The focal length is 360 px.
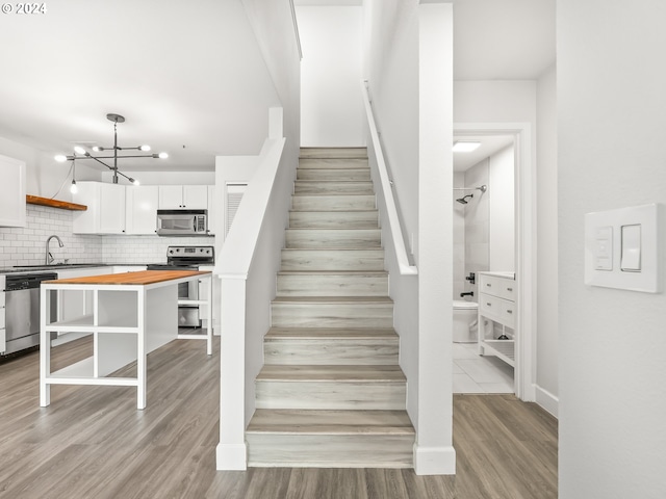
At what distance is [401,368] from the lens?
2.31 metres

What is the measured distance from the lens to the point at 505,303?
332 centimetres

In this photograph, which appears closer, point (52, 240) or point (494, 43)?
point (494, 43)

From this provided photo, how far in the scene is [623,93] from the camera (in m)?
0.55

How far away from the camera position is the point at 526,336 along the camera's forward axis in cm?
282

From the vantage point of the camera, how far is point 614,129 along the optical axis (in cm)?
56

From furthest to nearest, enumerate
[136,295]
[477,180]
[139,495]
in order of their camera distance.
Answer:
[477,180] → [136,295] → [139,495]

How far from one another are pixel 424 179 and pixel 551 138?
1.43 metres

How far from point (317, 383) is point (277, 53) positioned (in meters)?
2.63

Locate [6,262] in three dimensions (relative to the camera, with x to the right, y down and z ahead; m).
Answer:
(-4.15, 0.17, 4.64)

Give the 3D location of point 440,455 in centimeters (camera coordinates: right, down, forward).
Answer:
(55, 105, 186)

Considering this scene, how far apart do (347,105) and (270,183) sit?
12.6 ft

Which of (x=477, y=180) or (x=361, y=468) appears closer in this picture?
(x=361, y=468)

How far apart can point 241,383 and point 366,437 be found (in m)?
0.72

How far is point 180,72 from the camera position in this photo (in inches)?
123

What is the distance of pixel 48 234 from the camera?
17.4ft

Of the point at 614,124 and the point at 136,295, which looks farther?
the point at 136,295

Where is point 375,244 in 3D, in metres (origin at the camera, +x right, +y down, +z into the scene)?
(0.39, -0.04, 3.37)

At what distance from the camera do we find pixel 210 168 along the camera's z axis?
6.30m

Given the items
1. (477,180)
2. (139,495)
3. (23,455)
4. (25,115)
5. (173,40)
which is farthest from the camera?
(477,180)

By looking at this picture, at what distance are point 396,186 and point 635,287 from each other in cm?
210

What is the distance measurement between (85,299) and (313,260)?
381cm

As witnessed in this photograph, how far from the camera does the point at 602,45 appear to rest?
1.96ft
